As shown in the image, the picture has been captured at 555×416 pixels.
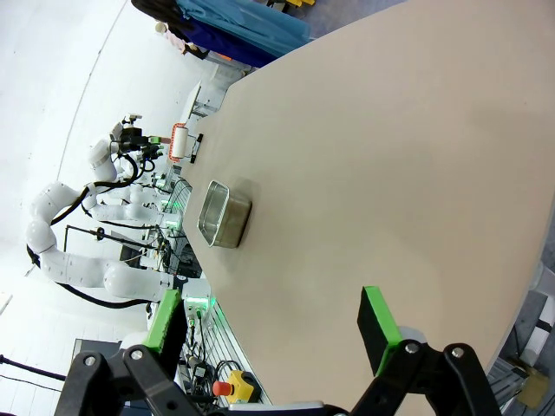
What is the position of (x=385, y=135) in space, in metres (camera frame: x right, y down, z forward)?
(0.124, -0.091, 0.344)

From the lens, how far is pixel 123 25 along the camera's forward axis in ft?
13.33

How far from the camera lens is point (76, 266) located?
2.986 feet

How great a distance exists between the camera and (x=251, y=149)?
0.73 meters

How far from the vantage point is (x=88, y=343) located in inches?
46.00

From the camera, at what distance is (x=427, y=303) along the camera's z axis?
24.2 cm

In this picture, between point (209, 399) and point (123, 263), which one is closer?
point (209, 399)

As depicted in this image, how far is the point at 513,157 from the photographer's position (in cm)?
19.9

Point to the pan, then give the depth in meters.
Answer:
(224, 214), 0.596 meters

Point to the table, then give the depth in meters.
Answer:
(390, 156), 0.328 meters

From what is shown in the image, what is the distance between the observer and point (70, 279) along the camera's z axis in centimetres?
89.3

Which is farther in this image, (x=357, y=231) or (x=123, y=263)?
(x=123, y=263)

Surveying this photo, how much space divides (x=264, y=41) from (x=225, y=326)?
1941mm

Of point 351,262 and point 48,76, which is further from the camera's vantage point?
point 48,76

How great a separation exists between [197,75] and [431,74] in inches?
209.46

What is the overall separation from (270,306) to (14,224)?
5.32m

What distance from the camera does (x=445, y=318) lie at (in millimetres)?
222

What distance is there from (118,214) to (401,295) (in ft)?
6.63

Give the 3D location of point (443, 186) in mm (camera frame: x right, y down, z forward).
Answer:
(149, -25, 258)
